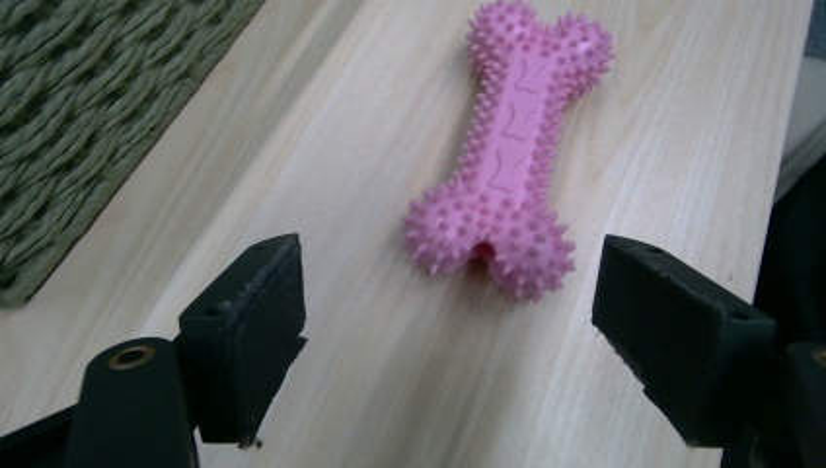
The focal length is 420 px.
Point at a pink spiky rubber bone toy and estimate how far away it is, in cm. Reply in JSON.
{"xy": [484, 217], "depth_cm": 13.7}
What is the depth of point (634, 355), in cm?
8.4
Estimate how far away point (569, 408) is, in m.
0.144
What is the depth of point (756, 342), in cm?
6.4
